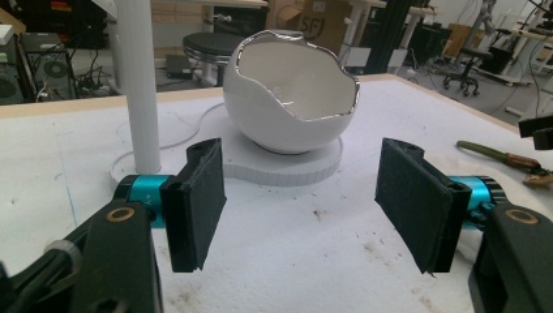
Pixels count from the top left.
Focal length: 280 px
I want to know how far pixel (51,28) is from the camera. In meters, please. Just the number. Answer: 2.18
Where along the depth axis is pixel (518,61), counting from the camera, in meters? Just the number. Answer: 3.50
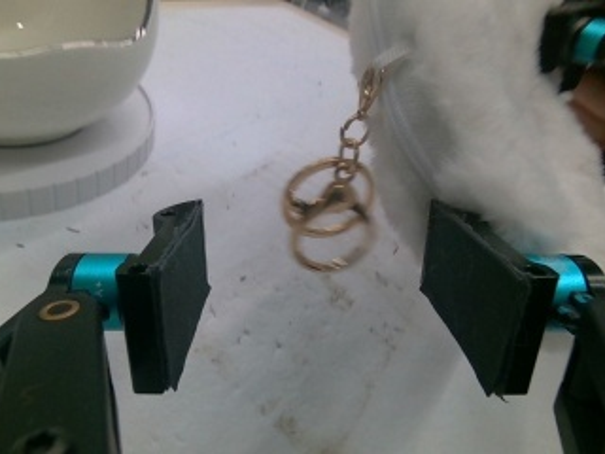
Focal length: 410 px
I want to know how far pixel (471,224) is from the camera. In meters, please. Just the number. Answer: 0.10
Where along the depth axis is pixel (57,322), counting from the camera, in meters? Just the number. Answer: 0.06
